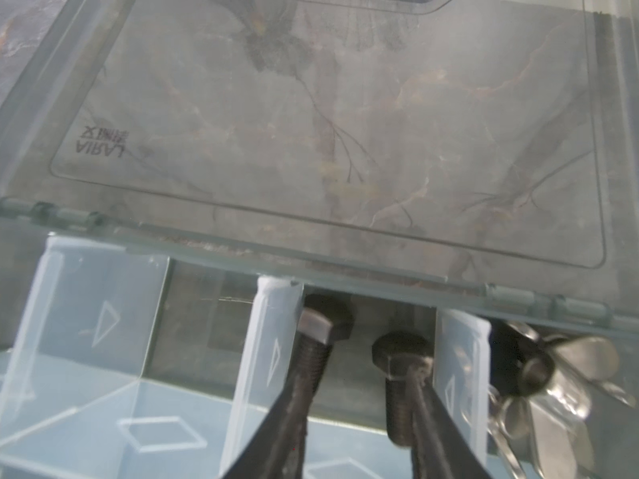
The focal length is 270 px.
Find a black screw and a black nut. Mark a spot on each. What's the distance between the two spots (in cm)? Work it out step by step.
Black screw: at (414, 351), depth ≈ 11.7 cm
Black nut: at (326, 320), depth ≈ 11.8 cm
Offset in the image plane ≈ 4.0 cm
Depth offset = 11.8 − 11.7 = 0.1 cm
Straight-line distance = √(offset in the image plane² + depth offset²) = √(4.0² + 0.1²) = 4.0 cm
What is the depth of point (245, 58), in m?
0.163
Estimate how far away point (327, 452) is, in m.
0.126
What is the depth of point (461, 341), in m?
0.096
